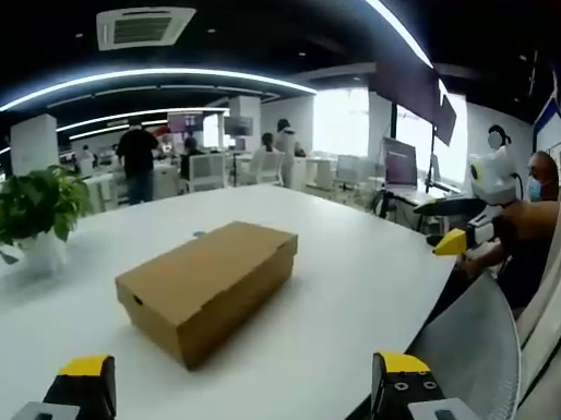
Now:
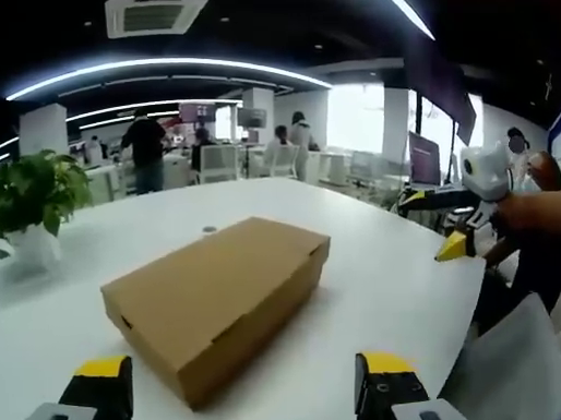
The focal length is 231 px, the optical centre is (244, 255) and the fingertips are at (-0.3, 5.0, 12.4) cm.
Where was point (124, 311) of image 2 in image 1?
[136, 291]
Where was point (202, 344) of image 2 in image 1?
[194, 308]
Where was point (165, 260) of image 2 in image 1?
[162, 257]
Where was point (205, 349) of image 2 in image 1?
[197, 312]
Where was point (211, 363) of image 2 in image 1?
[201, 326]
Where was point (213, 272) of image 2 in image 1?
[202, 263]
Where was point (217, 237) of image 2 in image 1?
[205, 239]
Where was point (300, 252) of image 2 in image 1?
[271, 246]
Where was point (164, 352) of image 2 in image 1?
[166, 315]
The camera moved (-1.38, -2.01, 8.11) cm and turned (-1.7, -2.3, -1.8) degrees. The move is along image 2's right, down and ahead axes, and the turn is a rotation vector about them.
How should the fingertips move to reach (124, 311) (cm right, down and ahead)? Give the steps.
In image 1: (136, 291)
Lens distortion: too large to triangulate
Estimated depth ~ 20.2 cm
Right of the camera ~ -11.8 cm
Down from the camera ~ 5.5 cm
From the fingertips = (right, down, depth) - fingertips = (-11.8, 5.5, 20.2) - (-0.3, 5.0, 12.4) = (-11.5, 0.5, 7.8) cm
Between the fingers? no
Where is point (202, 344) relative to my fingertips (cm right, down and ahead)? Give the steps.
In image 1: (194, 308)
Lens distortion: small
Corrected for the turn = (194, 308) rotated by (1.7, 2.3, 1.8) degrees = (202, 299)
Parallax in y = 299 - 344 = -45 px
Pixels from centre = 299 - 255 = 44 px
Depth = (focal length * move down - pixels from centre * move ahead) / parallax = (231 * (-2.01) - 44 * 8.11) / (-45) = (-464.31 - 356.84) / (-45) = -821.15 / (-45) = 18.2 cm
Right of the camera ~ -3.5 cm
Down from the camera ~ 7.4 cm
From the fingertips = (right, down, depth) - fingertips = (-3.5, 7.4, 18.2) - (-0.3, 5.0, 12.4) = (-3.2, 2.4, 5.8) cm
Between the fingers? no
